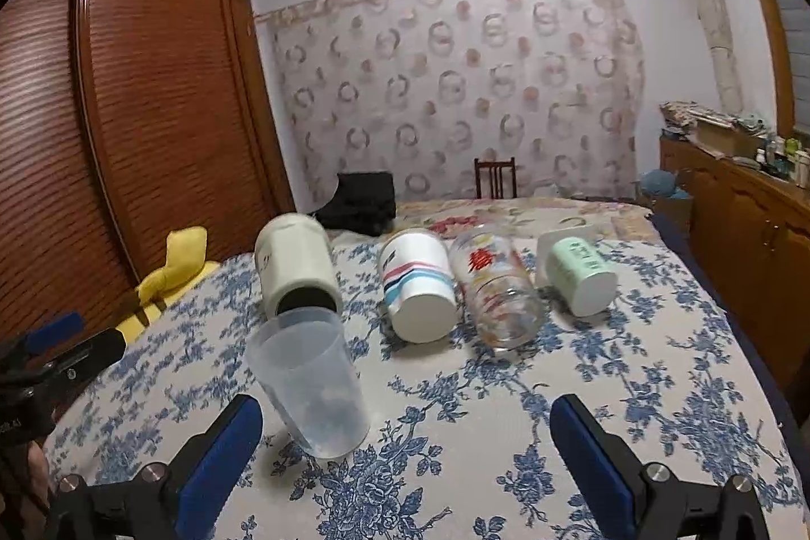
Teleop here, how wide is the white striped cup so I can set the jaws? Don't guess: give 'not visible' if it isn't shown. 6.0 cm
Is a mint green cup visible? Yes
